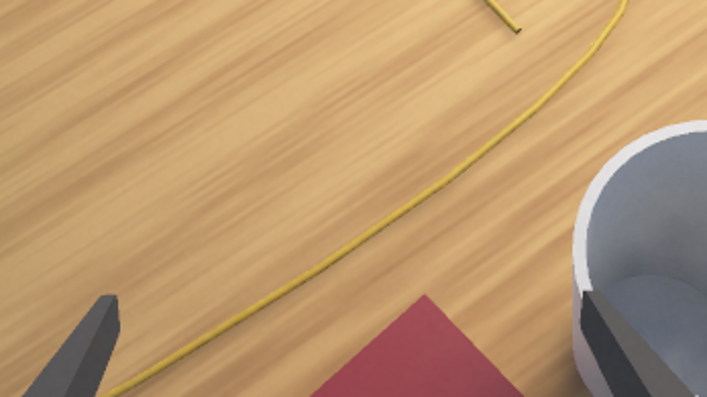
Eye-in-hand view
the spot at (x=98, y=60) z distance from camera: 35.3 cm
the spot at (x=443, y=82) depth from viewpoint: 33.5 cm
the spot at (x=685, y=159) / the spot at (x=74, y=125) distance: 22.3 cm
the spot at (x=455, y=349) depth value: 26.3 cm
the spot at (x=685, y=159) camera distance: 23.5 cm
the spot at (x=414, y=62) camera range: 33.9 cm
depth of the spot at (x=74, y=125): 34.2 cm
